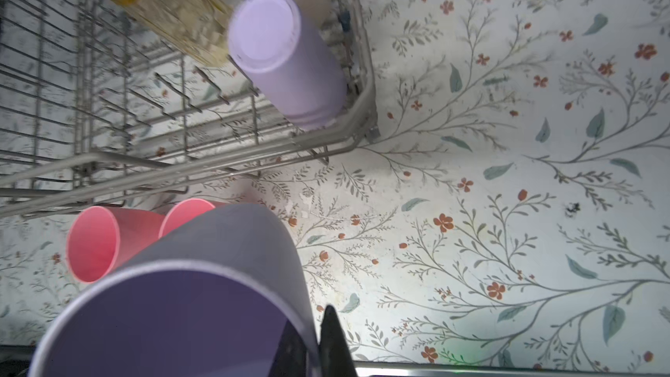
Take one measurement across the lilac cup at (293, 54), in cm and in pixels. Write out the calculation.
Physical span: about 6.3 cm
Edge pixels: (256, 86), (319, 34)
Apparent span = sqrt((319 - 256)^2 + (86 - 34)^2) = 82 px
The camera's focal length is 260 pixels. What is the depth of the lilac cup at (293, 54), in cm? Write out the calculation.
Depth = focal length * physical span / apparent span = 260 * 6.3 / 82 = 20.0 cm
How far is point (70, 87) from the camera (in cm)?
50.5
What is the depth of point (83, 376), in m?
0.082
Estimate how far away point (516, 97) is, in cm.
29.2
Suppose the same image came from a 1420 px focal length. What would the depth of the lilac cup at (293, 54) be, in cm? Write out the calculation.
Depth = focal length * physical span / apparent span = 1420 * 6.3 / 82 = 109.1 cm
